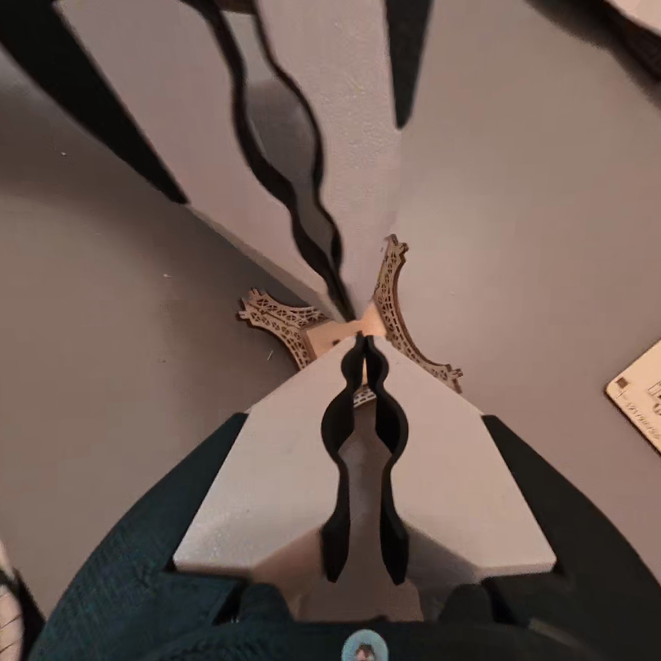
Q: farther from camera: the surface at (x=621, y=487) than the surface at (x=40, y=510)?
[a] Yes
[b] No
A: [b] No
Q: Give me the range from the camera to the surface at (x=340, y=172).
[a] 8 in
[b] 4 in
A: [b] 4 in
Q: What's the depth to the surface at (x=546, y=208)?
[a] 13 in
[b] 8 in
[c] 24 in
[d] 42 in
A: [b] 8 in
